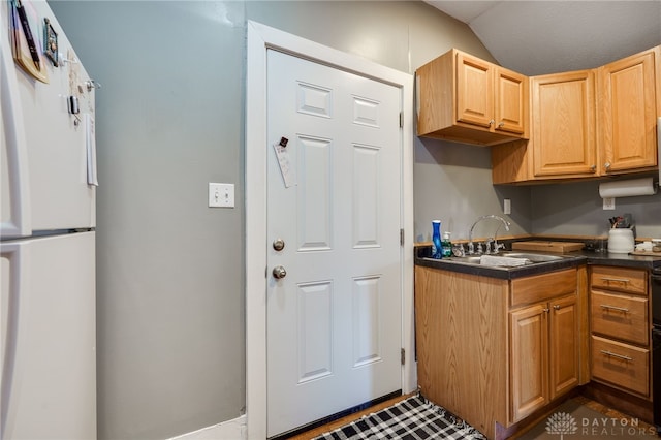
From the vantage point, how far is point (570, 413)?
1687 mm

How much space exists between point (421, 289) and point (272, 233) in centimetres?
104

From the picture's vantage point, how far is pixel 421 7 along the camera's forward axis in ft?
6.59

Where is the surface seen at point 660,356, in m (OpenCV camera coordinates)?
(1.71, 0.71, 1.50)

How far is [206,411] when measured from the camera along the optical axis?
1374 millimetres

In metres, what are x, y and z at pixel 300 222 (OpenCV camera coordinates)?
(-0.16, 0.01, 1.57)

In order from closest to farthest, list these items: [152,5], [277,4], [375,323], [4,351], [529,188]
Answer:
[4,351], [152,5], [277,4], [375,323], [529,188]

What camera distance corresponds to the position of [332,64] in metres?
1.65

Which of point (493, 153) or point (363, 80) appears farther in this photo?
point (493, 153)

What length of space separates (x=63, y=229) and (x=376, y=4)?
1.99 m

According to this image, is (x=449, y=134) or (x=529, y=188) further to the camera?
(x=529, y=188)

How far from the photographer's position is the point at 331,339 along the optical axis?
1644 mm

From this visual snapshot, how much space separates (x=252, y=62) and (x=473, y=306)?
1.69m

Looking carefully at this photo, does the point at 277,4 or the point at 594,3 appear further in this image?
the point at 594,3

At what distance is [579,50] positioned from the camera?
2.10 metres

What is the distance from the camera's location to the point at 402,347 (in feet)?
6.15

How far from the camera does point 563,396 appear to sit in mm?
1750

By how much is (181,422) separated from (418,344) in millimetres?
1379

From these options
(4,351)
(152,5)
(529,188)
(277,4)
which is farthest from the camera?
(529,188)

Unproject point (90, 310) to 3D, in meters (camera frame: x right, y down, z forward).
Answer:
(-0.86, 0.32, 1.04)

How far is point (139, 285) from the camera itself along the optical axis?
4.17 feet

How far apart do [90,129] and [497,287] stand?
5.94 ft

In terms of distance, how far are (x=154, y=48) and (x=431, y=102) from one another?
1549 mm
